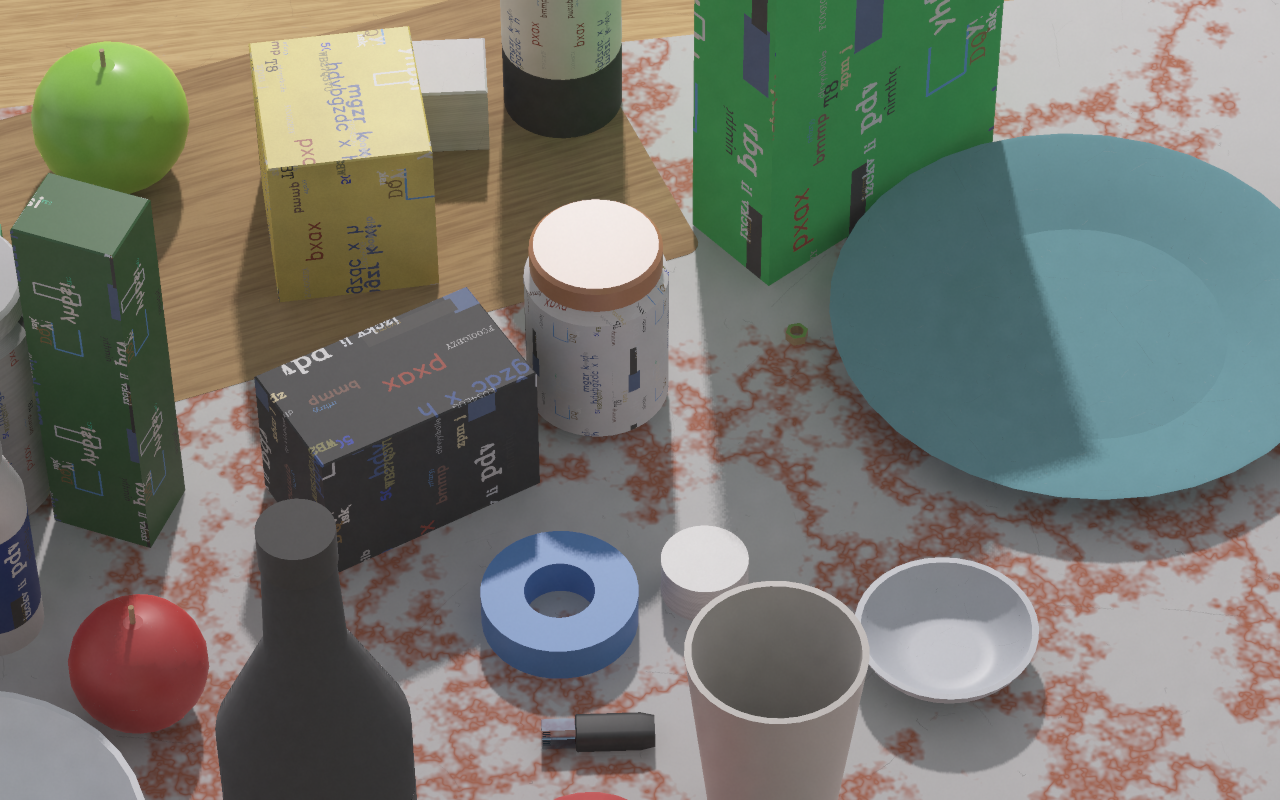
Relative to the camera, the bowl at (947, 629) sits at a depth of 1.94 metres.
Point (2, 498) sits 1.87 metres from the camera.
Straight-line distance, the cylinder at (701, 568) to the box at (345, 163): 0.26 metres.
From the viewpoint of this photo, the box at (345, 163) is 2.02 metres away.
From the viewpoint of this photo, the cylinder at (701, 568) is 1.94 metres away.
